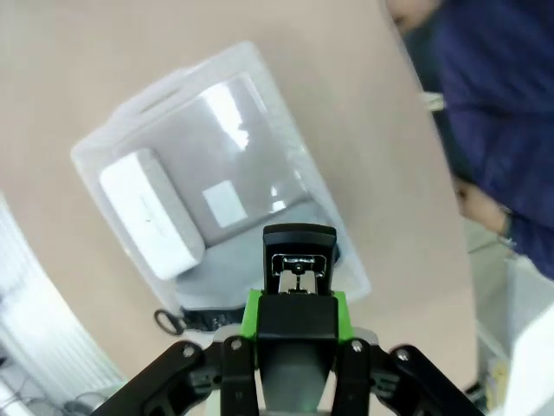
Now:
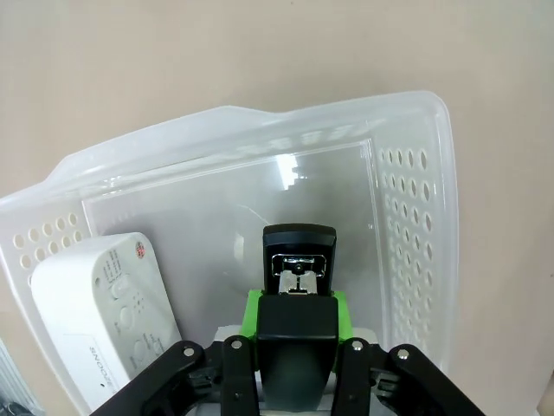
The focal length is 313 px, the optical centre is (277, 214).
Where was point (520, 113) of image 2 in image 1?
[328, 30]
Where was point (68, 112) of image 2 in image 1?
[91, 107]
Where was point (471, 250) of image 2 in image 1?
[323, 107]
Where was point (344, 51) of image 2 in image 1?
[224, 35]
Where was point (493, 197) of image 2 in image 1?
[325, 76]
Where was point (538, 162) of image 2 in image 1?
[350, 50]
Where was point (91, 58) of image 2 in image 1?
[97, 75]
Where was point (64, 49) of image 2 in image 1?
[77, 75]
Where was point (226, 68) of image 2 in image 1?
[171, 60]
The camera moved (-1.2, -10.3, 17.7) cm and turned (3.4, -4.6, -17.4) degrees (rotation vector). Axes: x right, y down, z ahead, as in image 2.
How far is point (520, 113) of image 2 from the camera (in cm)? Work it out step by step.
In image 1: (328, 30)
Lens distortion: too large to triangulate
Depth ~ 15.4 cm
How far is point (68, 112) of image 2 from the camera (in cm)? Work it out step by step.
In image 1: (91, 107)
Lens distortion: too large to triangulate
Depth ~ 17.7 cm
